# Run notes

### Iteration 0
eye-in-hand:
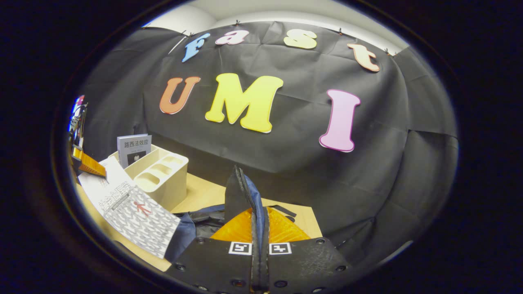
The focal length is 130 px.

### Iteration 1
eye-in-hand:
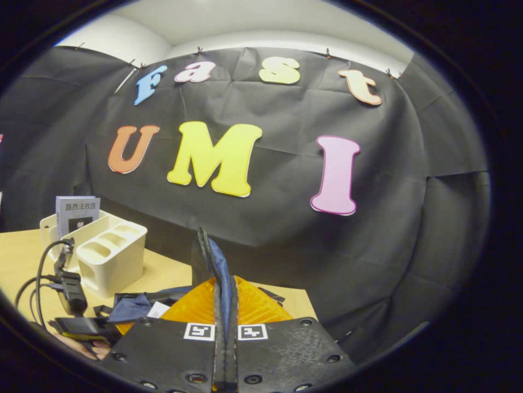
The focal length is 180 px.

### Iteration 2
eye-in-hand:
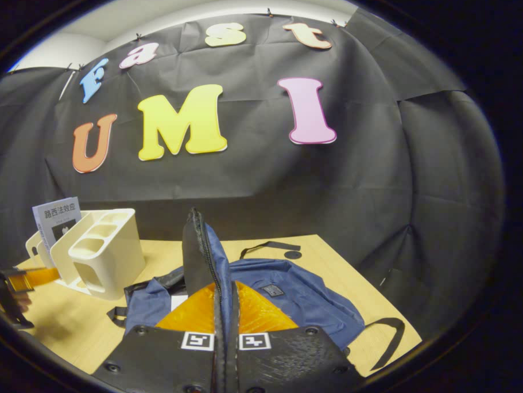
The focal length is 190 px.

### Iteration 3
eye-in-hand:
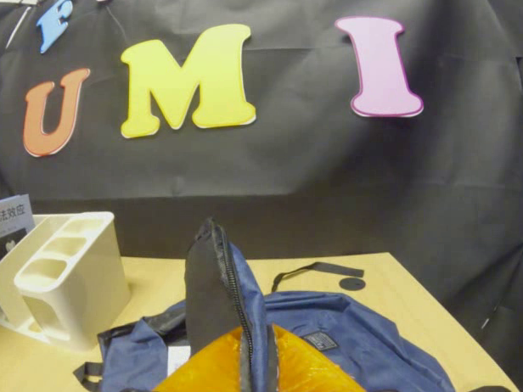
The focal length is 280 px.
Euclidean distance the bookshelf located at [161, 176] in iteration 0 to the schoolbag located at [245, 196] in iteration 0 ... 15.2 inches
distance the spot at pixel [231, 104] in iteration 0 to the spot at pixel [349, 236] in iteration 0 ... 42.5 inches
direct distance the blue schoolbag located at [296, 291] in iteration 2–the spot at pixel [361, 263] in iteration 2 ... 20.9 inches
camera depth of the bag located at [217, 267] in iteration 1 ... 5.1 inches
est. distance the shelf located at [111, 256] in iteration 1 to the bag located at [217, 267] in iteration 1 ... 13.5 inches
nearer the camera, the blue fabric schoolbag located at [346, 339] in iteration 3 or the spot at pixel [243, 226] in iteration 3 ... the blue fabric schoolbag located at [346, 339] in iteration 3
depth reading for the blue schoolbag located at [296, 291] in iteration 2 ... 12.3 inches
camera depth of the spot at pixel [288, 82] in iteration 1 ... 25.5 inches
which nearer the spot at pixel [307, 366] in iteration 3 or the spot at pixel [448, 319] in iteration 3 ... the spot at pixel [307, 366] in iteration 3
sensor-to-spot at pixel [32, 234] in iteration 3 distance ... 15.4 inches
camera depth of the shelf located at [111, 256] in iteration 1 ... 10.7 inches
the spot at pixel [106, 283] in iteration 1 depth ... 9.7 inches
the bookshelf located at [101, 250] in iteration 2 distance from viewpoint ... 9.6 inches
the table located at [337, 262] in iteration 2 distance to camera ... 19.5 inches
